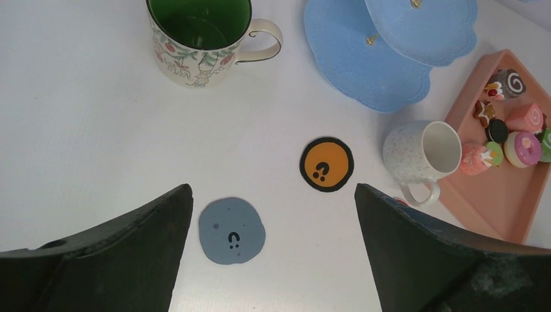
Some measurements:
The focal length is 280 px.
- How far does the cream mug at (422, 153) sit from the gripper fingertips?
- Approximately 30.3 centimetres
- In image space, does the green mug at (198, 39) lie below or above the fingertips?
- Above
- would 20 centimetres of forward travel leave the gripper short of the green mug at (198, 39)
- Yep
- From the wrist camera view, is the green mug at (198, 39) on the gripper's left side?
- Yep
